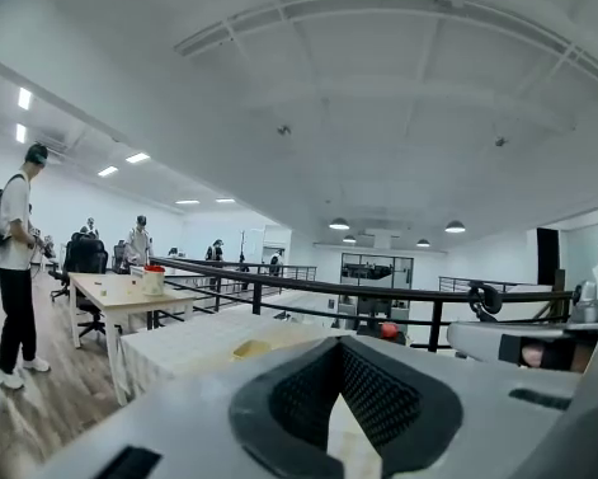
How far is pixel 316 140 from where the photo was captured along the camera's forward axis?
3.496 m

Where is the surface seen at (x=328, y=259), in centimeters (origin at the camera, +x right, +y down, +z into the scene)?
(105.9, 75.0, 695.1)

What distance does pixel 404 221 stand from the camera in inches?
242.73

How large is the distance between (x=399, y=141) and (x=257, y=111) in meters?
2.618

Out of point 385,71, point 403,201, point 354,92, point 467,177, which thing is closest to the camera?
point 385,71

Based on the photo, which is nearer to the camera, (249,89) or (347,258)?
(249,89)

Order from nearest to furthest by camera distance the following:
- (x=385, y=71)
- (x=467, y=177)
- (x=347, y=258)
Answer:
(x=385, y=71) → (x=467, y=177) → (x=347, y=258)

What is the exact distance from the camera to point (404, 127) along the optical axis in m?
2.715

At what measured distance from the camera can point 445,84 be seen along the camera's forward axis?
170.0cm

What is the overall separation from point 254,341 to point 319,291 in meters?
0.706

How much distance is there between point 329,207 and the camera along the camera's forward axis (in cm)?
598.8

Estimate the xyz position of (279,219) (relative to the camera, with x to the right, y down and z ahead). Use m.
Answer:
(-0.475, -0.501, 4.774)

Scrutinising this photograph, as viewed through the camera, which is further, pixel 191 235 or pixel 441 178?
pixel 191 235

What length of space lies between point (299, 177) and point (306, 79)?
259.9 centimetres

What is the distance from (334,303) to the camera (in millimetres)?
8000

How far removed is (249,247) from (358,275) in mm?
3858

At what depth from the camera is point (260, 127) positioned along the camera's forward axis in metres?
3.282

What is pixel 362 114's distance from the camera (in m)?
2.725

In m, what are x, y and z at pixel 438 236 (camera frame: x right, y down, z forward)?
(5.090, -0.112, 5.894)

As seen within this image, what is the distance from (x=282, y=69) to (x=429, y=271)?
7.418 metres

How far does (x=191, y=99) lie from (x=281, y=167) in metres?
2.289

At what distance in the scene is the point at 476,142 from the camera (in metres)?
2.333

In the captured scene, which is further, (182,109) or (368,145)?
(368,145)
